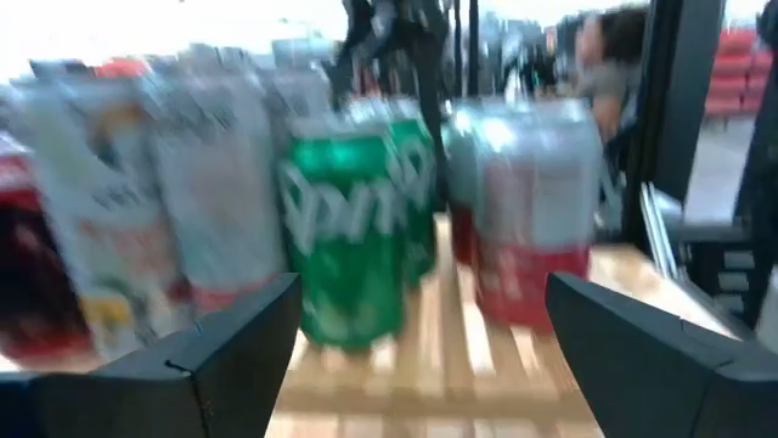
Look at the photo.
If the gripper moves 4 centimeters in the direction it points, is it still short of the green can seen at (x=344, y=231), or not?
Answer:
yes
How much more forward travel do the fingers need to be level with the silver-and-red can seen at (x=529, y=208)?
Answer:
9.4 centimeters
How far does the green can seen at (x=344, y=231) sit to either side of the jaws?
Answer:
left by 3.3 centimeters
